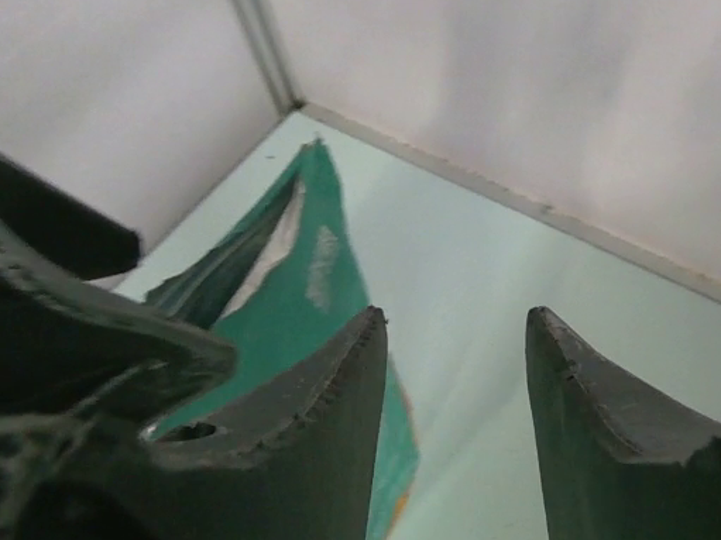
The image puts the spot at column 107, row 120 at a depth of 65.6 cm.
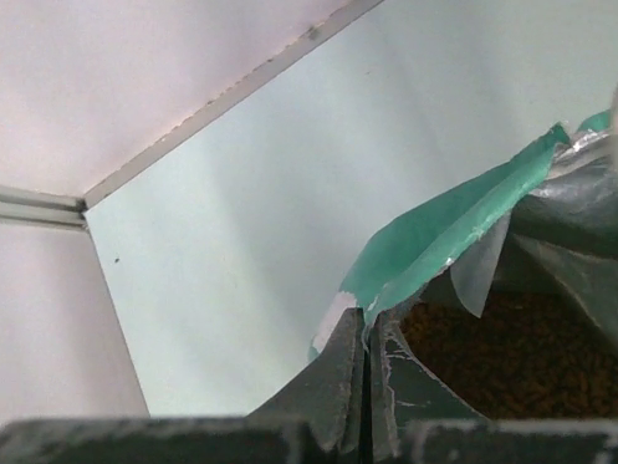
The image puts the spot at column 562, row 76 at a depth of 42.8 cm.
